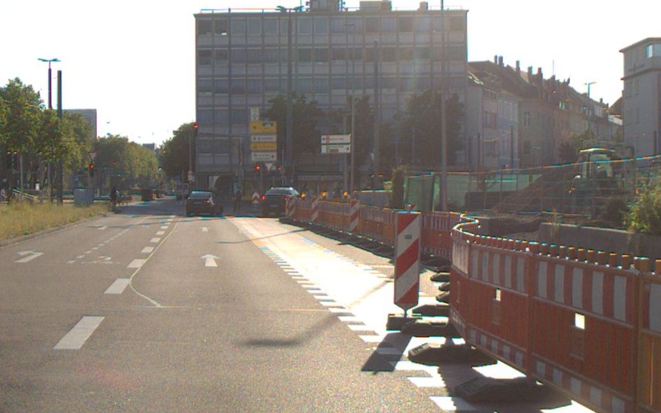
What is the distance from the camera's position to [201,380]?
9.55m

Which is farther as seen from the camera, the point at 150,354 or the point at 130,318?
the point at 130,318

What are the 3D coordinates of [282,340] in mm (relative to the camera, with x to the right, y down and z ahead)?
(-505, 1342, 12516)

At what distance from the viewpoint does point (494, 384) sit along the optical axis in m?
9.12

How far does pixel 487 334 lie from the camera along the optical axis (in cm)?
1070

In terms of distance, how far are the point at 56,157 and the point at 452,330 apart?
175 ft

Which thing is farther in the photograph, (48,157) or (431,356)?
(48,157)

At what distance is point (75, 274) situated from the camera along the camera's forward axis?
21003 millimetres

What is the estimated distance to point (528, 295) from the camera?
9391 mm

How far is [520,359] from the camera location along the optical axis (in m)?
9.55

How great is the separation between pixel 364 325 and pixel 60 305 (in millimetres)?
4152

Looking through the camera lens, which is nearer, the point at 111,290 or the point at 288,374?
the point at 288,374

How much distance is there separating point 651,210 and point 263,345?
1238 centimetres

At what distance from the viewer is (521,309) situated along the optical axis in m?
9.58

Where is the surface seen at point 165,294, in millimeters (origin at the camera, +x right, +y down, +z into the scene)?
(-2453, 1247, 17492)

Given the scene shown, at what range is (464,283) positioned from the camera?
1201 centimetres

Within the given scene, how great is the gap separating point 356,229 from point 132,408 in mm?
31463

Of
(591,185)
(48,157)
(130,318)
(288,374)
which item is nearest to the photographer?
(288,374)

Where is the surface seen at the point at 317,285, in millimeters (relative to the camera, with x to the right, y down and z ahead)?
(-233, 1261, 19979)

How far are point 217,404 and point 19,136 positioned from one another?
46.8 m

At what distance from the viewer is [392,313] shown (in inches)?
612

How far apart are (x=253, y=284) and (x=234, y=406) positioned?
11.4m

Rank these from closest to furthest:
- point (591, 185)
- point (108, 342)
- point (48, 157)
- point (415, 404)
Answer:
1. point (415, 404)
2. point (108, 342)
3. point (591, 185)
4. point (48, 157)
